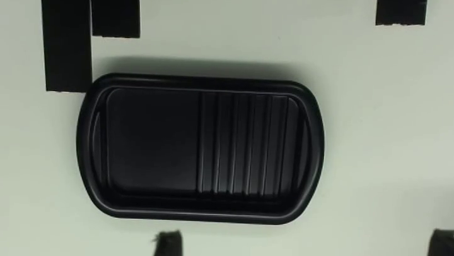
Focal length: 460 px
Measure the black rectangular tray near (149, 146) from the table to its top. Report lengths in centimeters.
It stands 2.4cm high.

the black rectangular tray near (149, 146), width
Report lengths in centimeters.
Best guess: 15.2cm.

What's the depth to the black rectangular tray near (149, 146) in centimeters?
That's 50.7cm.

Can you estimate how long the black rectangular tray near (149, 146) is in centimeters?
It's 26.3cm long.

